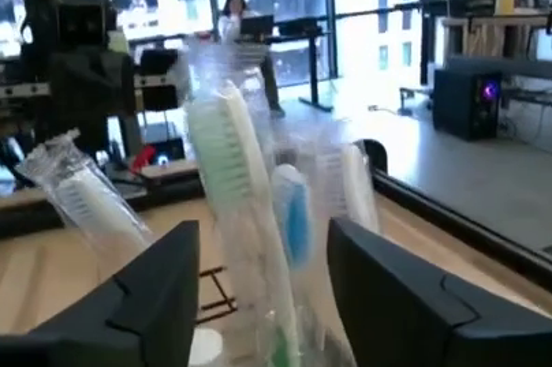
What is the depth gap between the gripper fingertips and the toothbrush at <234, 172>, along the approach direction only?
2.0 cm along the approach axis.
